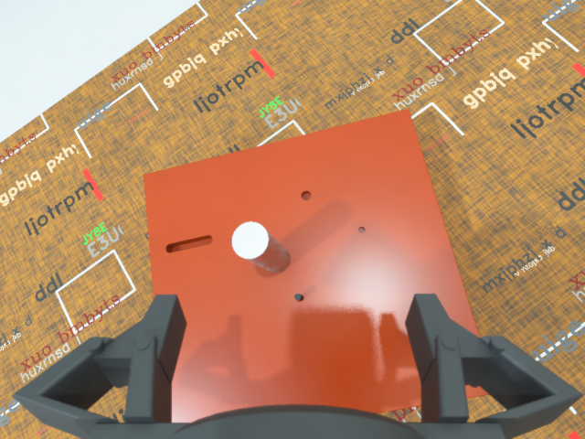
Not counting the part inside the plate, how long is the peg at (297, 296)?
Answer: Approx. 0.6 in.
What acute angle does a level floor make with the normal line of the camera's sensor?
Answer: Approx. 73°.
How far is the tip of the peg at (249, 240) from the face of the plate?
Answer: Approx. 2.7 in.
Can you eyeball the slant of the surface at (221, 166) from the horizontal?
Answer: Approx. 0°.
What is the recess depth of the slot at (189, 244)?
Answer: Approx. 0.4 in.
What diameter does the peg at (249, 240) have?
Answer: Approx. 0.7 in.
